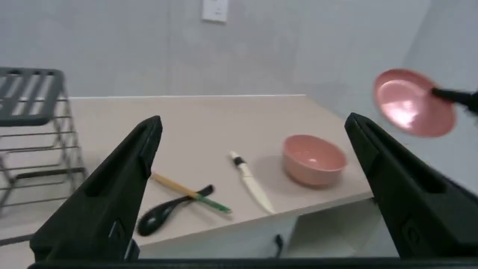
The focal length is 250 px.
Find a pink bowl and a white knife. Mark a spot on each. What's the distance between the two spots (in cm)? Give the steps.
Pink bowl: at (314, 158), depth ≈ 61.9 cm
White knife: at (250, 181), depth ≈ 52.5 cm
Offset in the image plane ≈ 17.1 cm
Depth offset = 61.9 − 52.5 = 9.4 cm
Total distance = √(offset in the image plane² + depth offset²) = √(17.1² + 9.4²) = 19.5 cm
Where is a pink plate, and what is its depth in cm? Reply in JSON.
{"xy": [413, 102], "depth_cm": 51.4}
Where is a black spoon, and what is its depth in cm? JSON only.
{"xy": [166, 214], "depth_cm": 40.3}
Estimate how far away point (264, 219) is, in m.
0.457
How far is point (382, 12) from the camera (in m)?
1.051
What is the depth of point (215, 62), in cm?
88.5
